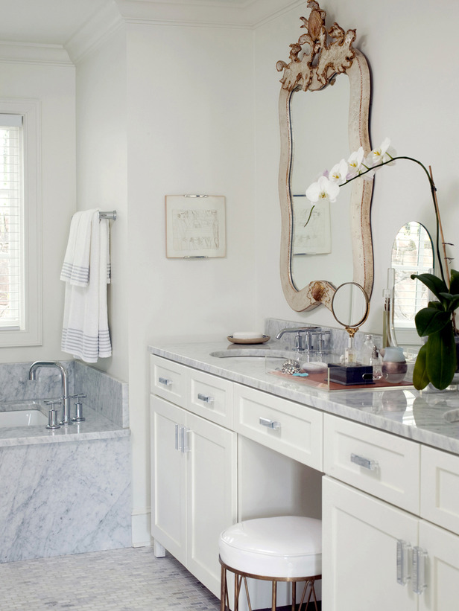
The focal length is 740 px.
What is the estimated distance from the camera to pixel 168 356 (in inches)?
123

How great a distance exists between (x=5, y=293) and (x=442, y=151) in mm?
2777

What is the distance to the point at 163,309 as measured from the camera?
3504 millimetres

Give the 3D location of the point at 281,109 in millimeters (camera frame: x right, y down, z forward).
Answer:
(229, -865, 3264)

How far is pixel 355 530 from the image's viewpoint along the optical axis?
5.94 feet

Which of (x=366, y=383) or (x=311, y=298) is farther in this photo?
(x=311, y=298)

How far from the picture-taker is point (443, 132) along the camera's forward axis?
2.31m

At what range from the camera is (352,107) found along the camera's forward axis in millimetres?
2738

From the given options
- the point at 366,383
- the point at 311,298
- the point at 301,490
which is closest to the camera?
the point at 366,383

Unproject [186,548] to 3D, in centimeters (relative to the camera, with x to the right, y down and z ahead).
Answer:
(-17, 95, 290)

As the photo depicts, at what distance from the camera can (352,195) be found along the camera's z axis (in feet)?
9.08

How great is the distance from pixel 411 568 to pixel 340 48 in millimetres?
1944

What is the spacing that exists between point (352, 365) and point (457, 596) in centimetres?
75

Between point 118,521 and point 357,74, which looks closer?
point 357,74

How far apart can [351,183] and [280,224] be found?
662 millimetres

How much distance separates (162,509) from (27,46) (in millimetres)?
2634

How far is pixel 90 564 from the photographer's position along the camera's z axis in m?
3.24

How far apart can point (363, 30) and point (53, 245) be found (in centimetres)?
226

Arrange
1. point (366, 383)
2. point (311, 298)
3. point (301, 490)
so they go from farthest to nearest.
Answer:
point (311, 298) > point (301, 490) > point (366, 383)

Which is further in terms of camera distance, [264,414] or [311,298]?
[311,298]

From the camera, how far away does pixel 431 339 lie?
191 centimetres

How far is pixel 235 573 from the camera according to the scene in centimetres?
214

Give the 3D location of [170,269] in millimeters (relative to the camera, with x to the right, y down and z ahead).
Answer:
(-281, -173, 3510)
